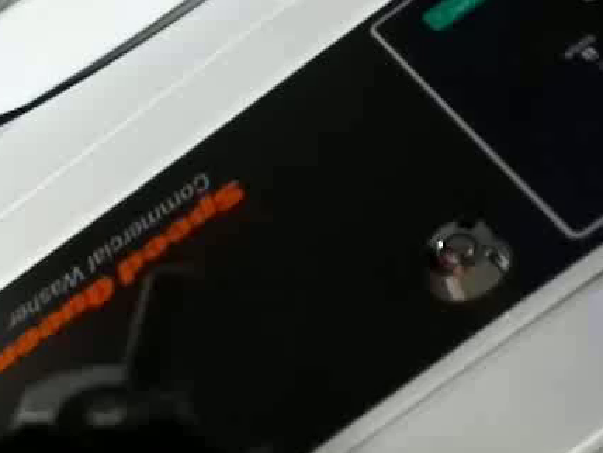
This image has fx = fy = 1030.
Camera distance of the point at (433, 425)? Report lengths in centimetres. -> Around 21.0 cm
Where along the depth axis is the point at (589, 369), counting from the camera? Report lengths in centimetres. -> Around 19.8 cm
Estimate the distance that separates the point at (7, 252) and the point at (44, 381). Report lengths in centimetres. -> Around 8.9 cm
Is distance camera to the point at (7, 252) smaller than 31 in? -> Yes
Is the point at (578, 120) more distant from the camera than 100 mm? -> Yes
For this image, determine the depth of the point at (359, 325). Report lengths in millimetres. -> Around 241 mm
